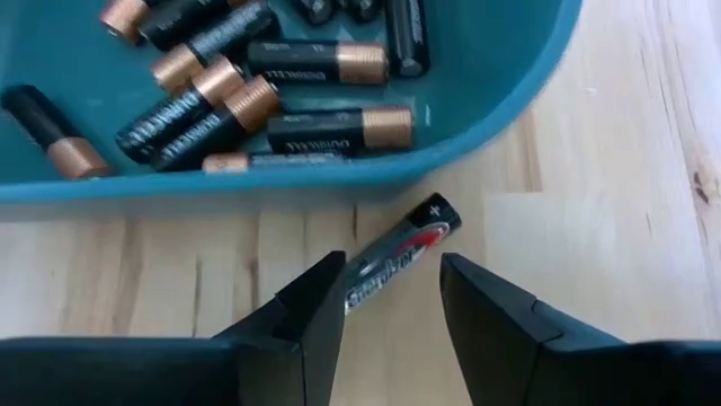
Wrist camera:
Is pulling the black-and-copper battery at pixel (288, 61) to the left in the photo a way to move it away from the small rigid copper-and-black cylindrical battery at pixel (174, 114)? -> no
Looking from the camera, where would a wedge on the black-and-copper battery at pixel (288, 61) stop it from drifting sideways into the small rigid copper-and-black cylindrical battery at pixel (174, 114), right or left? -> left
